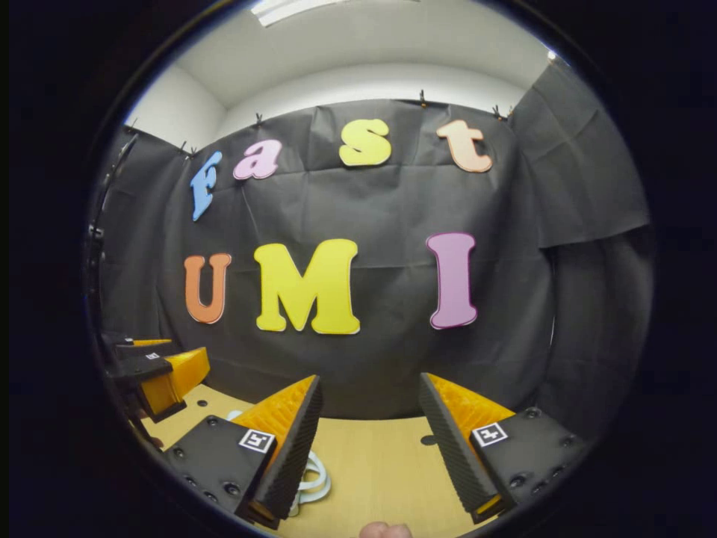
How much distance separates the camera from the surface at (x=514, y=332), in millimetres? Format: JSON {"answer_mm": 756}
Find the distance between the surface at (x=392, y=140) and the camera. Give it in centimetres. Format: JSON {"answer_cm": 86.5}
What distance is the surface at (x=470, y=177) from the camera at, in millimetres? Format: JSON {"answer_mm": 803}
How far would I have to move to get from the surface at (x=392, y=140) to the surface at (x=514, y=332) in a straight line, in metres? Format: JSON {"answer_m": 0.963}
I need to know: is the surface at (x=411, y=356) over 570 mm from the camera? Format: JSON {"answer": true}
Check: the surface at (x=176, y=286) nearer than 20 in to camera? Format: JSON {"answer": false}
